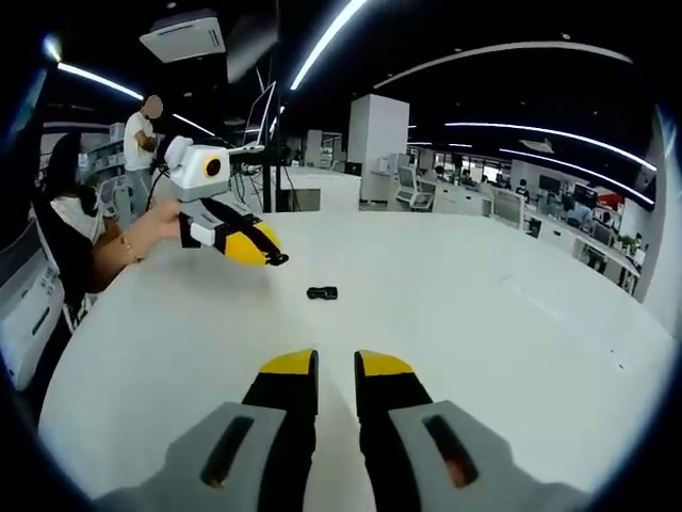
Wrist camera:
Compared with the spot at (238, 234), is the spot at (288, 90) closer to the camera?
No.
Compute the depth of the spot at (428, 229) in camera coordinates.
21.1in.
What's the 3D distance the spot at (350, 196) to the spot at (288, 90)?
149.1in.
